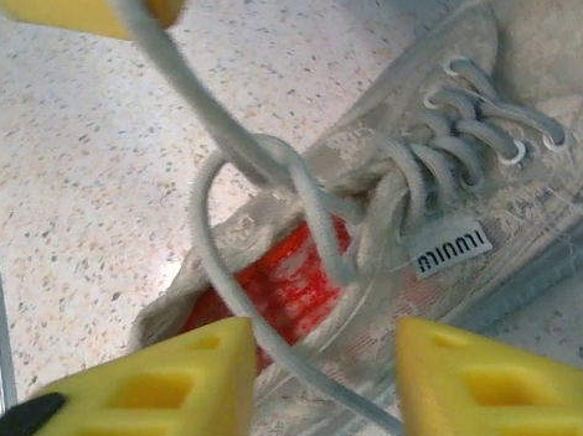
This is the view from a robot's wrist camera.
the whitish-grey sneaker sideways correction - right: 5.5 cm
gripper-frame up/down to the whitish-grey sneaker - up: 1.0 cm
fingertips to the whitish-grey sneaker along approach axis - 6.6 cm
